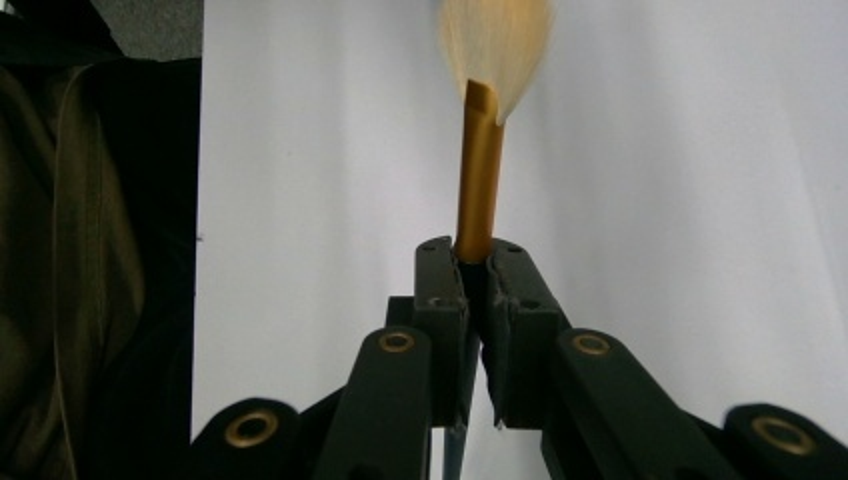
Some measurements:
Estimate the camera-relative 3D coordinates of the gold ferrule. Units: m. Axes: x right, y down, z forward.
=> [0.011, -0.013, 0.090]
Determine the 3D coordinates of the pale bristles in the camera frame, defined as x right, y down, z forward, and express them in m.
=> [0.013, -0.037, 0.081]
